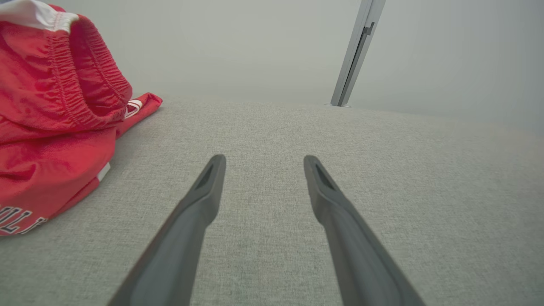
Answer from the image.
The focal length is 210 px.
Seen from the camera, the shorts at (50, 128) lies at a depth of 16.8 cm.
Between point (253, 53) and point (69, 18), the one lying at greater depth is point (253, 53).
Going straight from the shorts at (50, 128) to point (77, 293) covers 13.4 cm.
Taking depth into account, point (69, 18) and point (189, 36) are 49.0 cm apart.
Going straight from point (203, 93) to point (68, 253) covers 62.2 cm.
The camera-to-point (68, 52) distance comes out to 17.1 cm.
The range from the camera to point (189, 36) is 60.4 cm.
